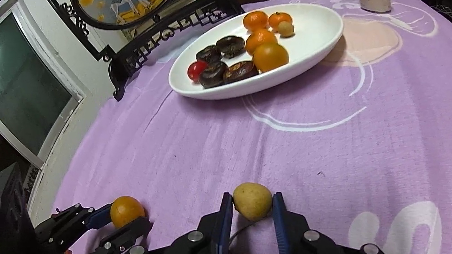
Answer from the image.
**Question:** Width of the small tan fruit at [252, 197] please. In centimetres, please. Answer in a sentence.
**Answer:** The span of the small tan fruit at [252, 197] from edge to edge is 2.6 cm.

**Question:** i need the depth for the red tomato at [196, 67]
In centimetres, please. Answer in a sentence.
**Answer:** The estimated depth of the red tomato at [196, 67] from the camera is 24.2 cm.

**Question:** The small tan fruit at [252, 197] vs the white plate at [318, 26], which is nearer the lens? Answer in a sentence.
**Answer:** From the camera's viewpoint, the closer of the small tan fruit at [252, 197] and the white plate at [318, 26] is the small tan fruit.

